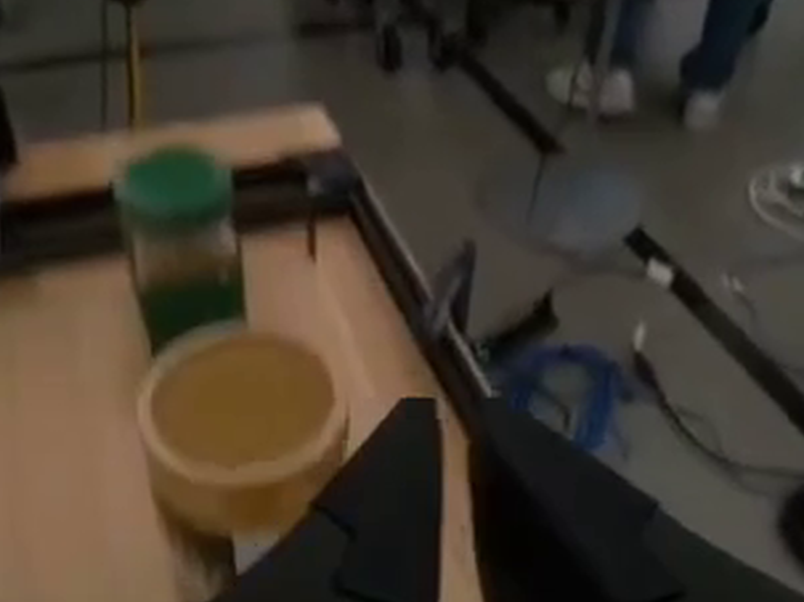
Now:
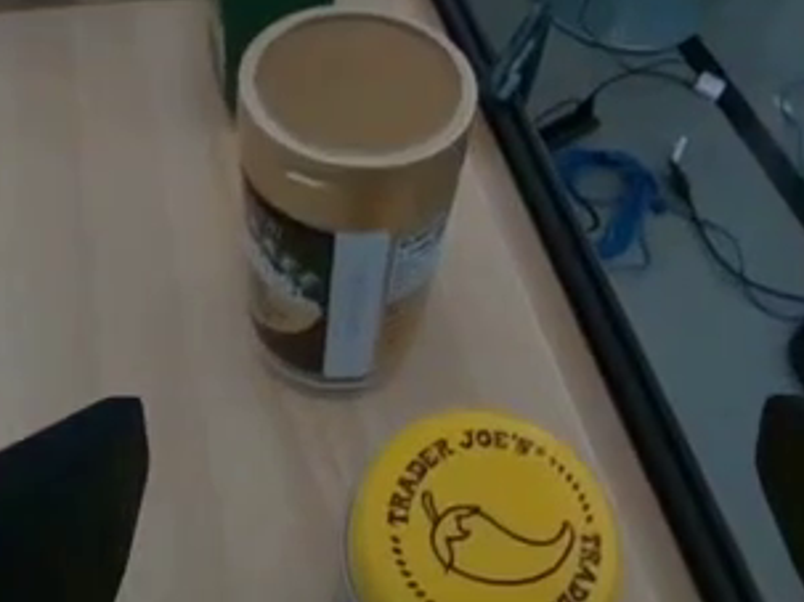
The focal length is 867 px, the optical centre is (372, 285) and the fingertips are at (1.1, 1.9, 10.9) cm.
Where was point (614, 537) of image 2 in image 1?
out of view
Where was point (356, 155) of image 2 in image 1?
[238, 471]
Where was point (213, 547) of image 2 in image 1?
out of view
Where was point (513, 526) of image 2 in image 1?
out of view
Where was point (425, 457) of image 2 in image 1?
out of view
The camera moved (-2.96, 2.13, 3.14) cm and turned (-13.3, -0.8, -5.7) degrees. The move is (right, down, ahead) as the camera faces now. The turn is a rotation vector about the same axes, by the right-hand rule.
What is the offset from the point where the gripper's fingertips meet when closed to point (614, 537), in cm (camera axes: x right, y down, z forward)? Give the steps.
Match in image 1: out of view, so can't triangulate
Depth ≈ 15.1 cm
Right of the camera = (x - centre x) × depth / focal length = (614 - 372) × 15.1 / 867 = 4.2 cm
Down from the camera = (y - centre y) × depth / focal length = (537 - 285) × 15.1 / 867 = 4.4 cm
From the fingertips = (right, down, depth) - fingertips = (4.2, 4.4, 15.1) - (1.1, 1.9, 10.9) = (3.1, 2.5, 4.2) cm
Between the fingers? no
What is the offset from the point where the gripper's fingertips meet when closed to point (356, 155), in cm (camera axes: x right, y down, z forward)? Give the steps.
Match in image 1: (238, 471)
Lens distortion: small
Without the rotation = (238, 471) rotated by (13.3, 0.8, 5.7) degrees = (245, 254)
Shift in x = 245 - 356 = -111 px
Pixels from centre = 245 - 372 = -127 px
Depth = (focal length × move right - pixels from centre × move ahead) / shift = (867 × (-2.96) - (-127) × 3.14) / (-111) = (-2566.32 - (-398.78)) / (-111) = -2167.54 / (-111) = 19.5 cm
Right of the camera = (x - centre x) × depth / focal length = (356 - 372) × 19.5 / 867 = -0.4 cm
Down from the camera = (y - centre y) × depth / focal length = (155 - 285) × 19.5 / 867 = -2.9 cm
From the fingertips = (right, down, depth) - fingertips = (-0.4, -2.9, 19.5) - (1.1, 1.9, 10.9) = (-1.5, -4.8, 8.6) cm
Between the fingers? no
